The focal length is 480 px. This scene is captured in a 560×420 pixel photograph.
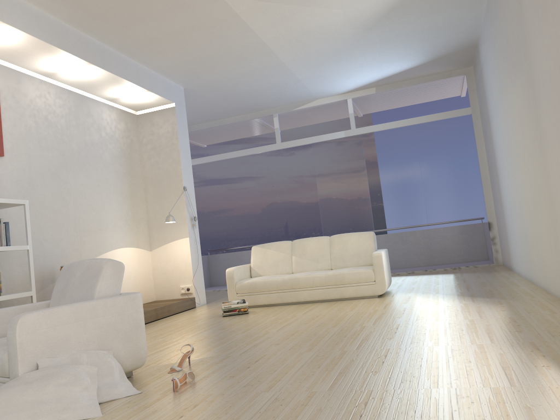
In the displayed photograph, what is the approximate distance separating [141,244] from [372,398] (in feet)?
19.1

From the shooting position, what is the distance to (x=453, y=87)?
9.60m

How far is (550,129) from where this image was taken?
3.93 meters

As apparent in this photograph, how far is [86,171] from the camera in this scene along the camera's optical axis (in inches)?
258

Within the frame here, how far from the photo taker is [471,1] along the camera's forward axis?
6.17 m

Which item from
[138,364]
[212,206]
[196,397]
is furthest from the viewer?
[212,206]

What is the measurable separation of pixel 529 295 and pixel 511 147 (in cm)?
197

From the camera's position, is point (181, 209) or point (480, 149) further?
point (480, 149)

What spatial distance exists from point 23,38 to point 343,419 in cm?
494

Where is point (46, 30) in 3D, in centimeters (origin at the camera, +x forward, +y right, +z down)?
(520, -251, -193)

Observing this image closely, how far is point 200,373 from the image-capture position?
327cm

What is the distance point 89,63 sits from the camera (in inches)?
230

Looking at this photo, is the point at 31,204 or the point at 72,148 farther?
the point at 72,148

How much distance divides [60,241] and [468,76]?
7288mm

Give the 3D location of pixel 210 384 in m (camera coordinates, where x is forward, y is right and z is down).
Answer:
(2.97, -0.43, 1.07)

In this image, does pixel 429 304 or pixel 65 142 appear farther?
pixel 65 142

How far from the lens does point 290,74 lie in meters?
8.04

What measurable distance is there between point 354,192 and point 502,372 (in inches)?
274

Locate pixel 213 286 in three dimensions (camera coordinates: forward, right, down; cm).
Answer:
(1124, -154, 178)

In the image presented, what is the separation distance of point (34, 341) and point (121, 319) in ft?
1.92

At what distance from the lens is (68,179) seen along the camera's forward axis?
6.21m

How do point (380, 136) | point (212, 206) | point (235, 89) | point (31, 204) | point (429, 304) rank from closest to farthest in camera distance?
point (429, 304)
point (31, 204)
point (235, 89)
point (380, 136)
point (212, 206)

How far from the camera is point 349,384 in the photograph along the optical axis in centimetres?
262
